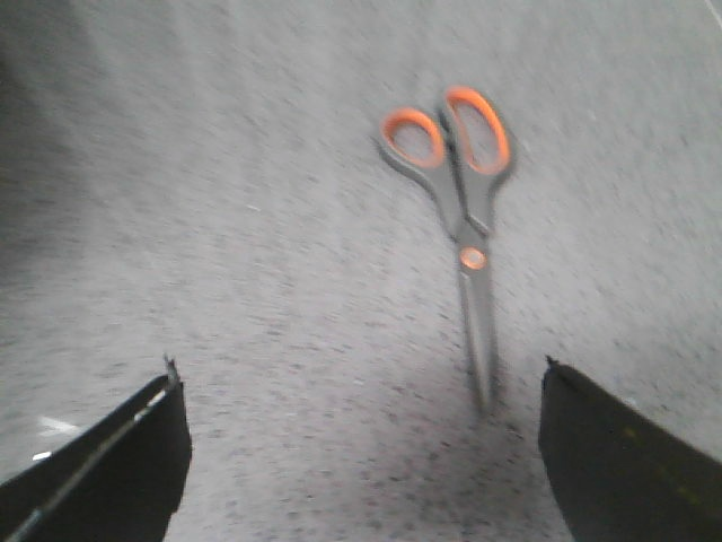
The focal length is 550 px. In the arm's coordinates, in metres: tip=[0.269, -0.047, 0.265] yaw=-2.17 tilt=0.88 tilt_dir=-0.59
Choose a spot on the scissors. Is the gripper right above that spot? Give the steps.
Scissors: at (463, 183)
Spot straight below the gripper: (374, 496)
Offset right in the picture ≈ 0.056 m
Offset up in the picture ≈ 0.159 m
Picture right, in the arm's axes = (cos(yaw), sin(yaw)) = (cos(-2.17), sin(-2.17)) = (-0.564, -0.826)
Picture up, in the arm's axes = (-sin(yaw), cos(yaw)) = (0.826, -0.564)
Move = offset right × picture right + offset up × picture up = 0.056 × (-0.564, -0.826) + 0.159 × (0.826, -0.564) = (0.100, -0.136) m
New position = tip + move = (0.269, -0.047) + (0.100, -0.136) = (0.369, -0.183) m
Length of the move = √(0.100² + (-0.136)²) = 0.169 m
Lined up (within 0.02 m)? 0.169 ≥ 0.02, so no
